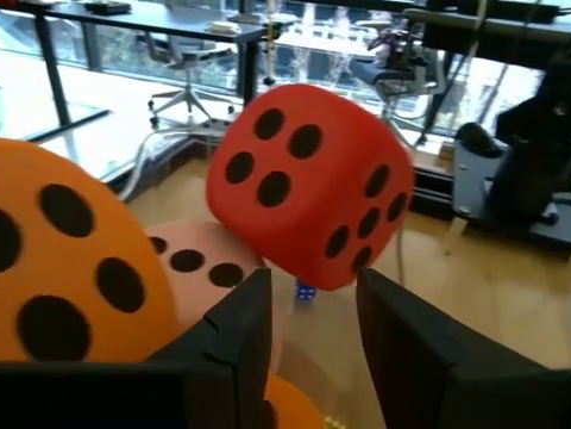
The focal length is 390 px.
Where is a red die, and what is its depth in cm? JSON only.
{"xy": [308, 179], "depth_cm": 16.5}
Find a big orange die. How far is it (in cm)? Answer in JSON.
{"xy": [20, 262], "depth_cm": 8.7}
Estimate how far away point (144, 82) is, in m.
3.44
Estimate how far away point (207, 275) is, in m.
0.18
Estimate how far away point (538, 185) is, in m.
0.35
